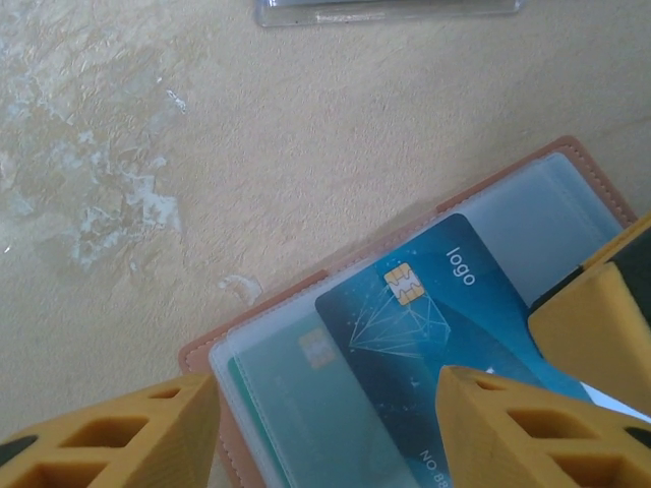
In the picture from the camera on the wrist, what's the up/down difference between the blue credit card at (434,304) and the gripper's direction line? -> up: 0.2 centimeters
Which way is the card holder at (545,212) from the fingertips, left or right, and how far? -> right: 7.3 centimeters
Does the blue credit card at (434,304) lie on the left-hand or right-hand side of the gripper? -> right
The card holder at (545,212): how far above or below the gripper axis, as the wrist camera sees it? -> up: 2.3 centimeters
